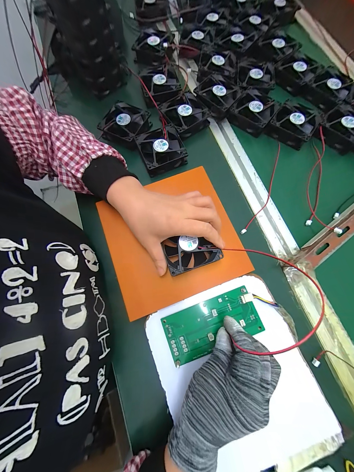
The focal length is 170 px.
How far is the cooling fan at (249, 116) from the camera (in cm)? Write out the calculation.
Opposite edges: (266, 94), (242, 130)
Physical size ≈ 8.9 cm
Size in pixels = √((266 − 242)² + (130 − 94)²) = 43 px
Distance from the camera = focal length × physical size / size in pixels = 170 × 8.9 / 43 = 35.2 cm
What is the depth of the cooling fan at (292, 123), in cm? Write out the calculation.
Opposite edges: (274, 113), (312, 136)
Physical size ≈ 8.7 cm
Size in pixels = √((312 − 274)² + (136 − 113)²) = 44 px
Distance from the camera = focal length × physical size / size in pixels = 170 × 8.7 / 44 = 33.6 cm
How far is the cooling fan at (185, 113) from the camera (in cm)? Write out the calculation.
Opposite edges: (176, 97), (197, 132)
Physical size ≈ 8.4 cm
Size in pixels = √((197 − 176)² + (132 − 97)²) = 41 px
Distance from the camera = focal length × physical size / size in pixels = 170 × 8.4 / 41 = 34.8 cm
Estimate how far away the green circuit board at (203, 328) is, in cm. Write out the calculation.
Opposite edges: (167, 342), (255, 307)
Physical size ≈ 13.5 cm
Size in pixels = √((255 − 167)² + (342 − 307)²) = 95 px
Distance from the camera = focal length × physical size / size in pixels = 170 × 13.5 / 95 = 24.2 cm
